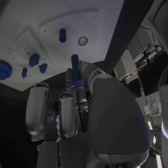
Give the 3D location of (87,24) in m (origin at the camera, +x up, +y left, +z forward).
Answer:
(0.094, -0.004, 0.113)

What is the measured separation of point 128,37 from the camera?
0.17 m

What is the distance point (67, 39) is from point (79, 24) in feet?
0.12

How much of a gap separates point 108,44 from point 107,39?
0.02 m

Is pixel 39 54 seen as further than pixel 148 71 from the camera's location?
No

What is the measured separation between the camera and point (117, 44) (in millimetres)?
189

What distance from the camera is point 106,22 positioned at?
4.68 inches

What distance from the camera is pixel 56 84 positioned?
312mm

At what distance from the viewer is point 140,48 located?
2.185 ft

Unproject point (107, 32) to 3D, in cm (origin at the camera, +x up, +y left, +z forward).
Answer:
(10.5, -5.4, 14.2)

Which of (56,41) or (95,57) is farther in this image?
(95,57)

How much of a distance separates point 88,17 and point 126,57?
156.8cm

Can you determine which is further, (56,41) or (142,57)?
(142,57)

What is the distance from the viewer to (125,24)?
0.13m

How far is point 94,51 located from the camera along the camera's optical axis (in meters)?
0.19

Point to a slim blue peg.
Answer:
(75, 66)

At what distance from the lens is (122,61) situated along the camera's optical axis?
121.3cm

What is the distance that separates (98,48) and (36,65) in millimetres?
182
